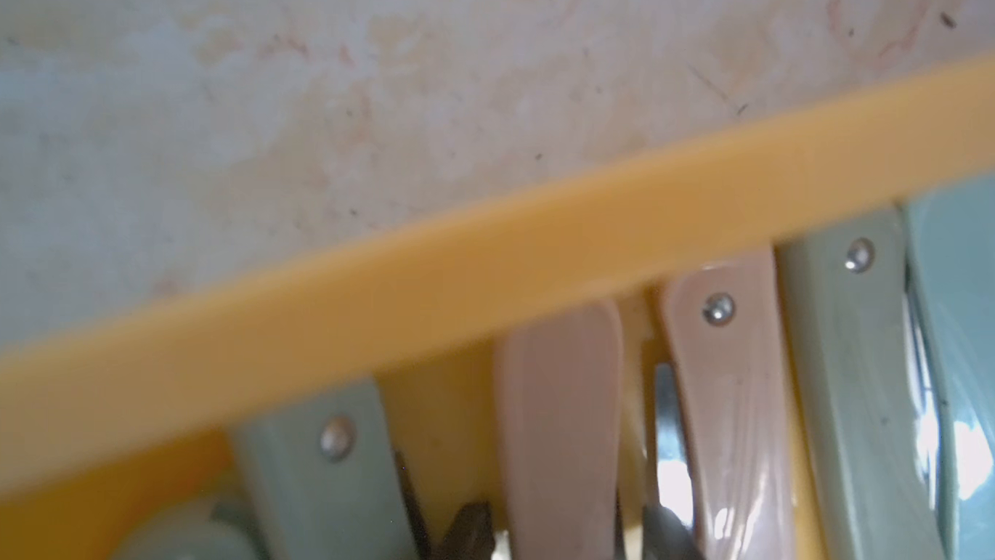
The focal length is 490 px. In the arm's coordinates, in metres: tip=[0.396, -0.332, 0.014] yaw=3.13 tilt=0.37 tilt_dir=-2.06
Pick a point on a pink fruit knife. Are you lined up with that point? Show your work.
Pink fruit knife: pixel (560, 423)
Going straight down, the gripper lands at: (545, 505)
Gap right in the image ≈ 0.001 m
Gap up in the image ≈ 0.022 m
Image right, in the arm's axes = (cos(yaw), sin(yaw)) = (cos(3.13), sin(3.13)) = (-1.000, 0.012)
Image up, in the arm's axes = (-sin(yaw), cos(yaw)) = (-0.012, -1.000)
Move = gap right · image right + gap up · image up = 0.001 · (-1.000, 0.012) + 0.022 · (-0.012, -1.000) = (-0.001, -0.022) m
New position = tip + move = (0.396, -0.332) + (-0.001, -0.022) = (0.395, -0.354) m
Distance to move = √((-0.001)² + (-0.022)²) = 0.022 m
Lined up (within 0.02 m)? 0.022 ≥ 0.02, so no
